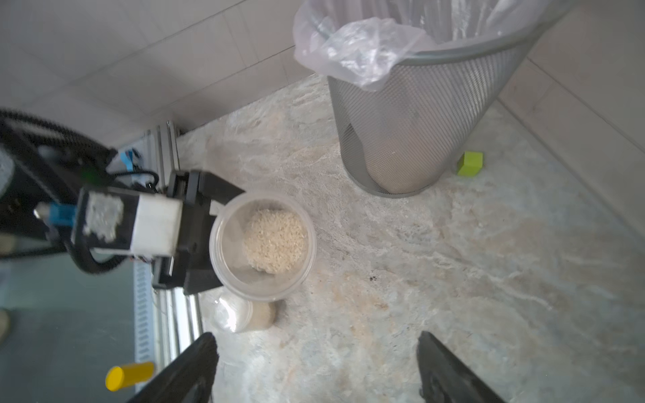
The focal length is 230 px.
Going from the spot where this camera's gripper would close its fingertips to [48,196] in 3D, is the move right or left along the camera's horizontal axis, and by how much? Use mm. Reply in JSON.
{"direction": "left", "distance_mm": 206}

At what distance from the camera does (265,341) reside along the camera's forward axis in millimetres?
397

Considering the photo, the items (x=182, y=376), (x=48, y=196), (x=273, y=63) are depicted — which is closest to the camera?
(x=182, y=376)

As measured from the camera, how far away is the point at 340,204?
0.466 m

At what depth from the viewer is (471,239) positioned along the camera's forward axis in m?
0.396

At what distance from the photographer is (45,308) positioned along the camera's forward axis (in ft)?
1.639

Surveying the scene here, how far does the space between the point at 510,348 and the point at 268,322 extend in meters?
0.369

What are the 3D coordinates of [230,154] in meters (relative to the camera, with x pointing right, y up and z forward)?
(-0.208, 0.140, 0.576)

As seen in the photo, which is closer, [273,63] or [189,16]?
[189,16]

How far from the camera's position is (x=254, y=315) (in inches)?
12.54

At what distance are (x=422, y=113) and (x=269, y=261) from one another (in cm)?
22.2

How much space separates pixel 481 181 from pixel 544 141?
0.137 metres

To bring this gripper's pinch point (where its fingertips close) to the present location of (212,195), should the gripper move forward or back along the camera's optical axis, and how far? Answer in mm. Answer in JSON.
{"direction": "forward", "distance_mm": 127}

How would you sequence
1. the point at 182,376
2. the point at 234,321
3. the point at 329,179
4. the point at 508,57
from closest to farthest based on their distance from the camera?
the point at 182,376, the point at 508,57, the point at 234,321, the point at 329,179

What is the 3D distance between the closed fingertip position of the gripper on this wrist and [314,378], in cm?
33.1

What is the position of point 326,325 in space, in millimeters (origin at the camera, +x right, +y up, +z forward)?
(25, -179, 388)

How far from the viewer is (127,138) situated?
0.667 m

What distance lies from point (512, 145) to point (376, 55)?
42.7cm

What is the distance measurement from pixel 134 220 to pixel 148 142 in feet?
2.138

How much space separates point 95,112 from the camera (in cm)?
58.6

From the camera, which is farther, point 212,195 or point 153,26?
point 153,26

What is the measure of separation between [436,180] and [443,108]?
0.763 feet

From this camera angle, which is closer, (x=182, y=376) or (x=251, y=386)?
(x=182, y=376)

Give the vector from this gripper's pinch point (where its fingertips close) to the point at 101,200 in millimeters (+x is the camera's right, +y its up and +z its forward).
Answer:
(-120, 58, 33)

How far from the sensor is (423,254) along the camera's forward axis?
40.2cm

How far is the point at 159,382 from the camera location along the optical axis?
0.066 m

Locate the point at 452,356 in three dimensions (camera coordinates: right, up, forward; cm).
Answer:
(4.8, -4.5, 7.7)
